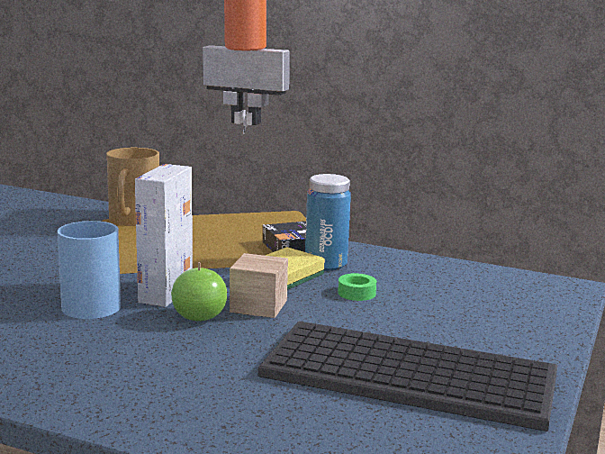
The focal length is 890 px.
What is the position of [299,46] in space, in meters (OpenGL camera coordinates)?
(-0.006, 0.350, -1.725)

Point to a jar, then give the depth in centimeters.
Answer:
[328,219], 123.5 centimeters

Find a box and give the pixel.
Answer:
(163, 231)

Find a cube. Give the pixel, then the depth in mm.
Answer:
[258, 285], 1092 mm

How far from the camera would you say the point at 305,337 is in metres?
1.014

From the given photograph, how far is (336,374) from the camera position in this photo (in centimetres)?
93.2

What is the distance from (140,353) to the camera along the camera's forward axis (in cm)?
99.5

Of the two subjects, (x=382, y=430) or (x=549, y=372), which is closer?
(x=382, y=430)

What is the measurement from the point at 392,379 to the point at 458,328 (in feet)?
0.639

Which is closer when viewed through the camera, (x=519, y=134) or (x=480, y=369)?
(x=480, y=369)

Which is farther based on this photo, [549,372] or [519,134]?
[519,134]

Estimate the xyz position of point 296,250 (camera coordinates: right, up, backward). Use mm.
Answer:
(-8, -34, -1268)

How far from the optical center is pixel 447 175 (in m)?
1.677

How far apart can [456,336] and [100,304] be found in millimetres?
432

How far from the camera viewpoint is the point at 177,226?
112.7 centimetres

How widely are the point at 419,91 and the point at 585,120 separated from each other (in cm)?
30.3

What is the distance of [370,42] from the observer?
5.469 feet

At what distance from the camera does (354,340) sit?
1.007 m

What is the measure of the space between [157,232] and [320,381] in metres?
0.302

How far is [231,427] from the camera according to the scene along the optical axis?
2.789 ft
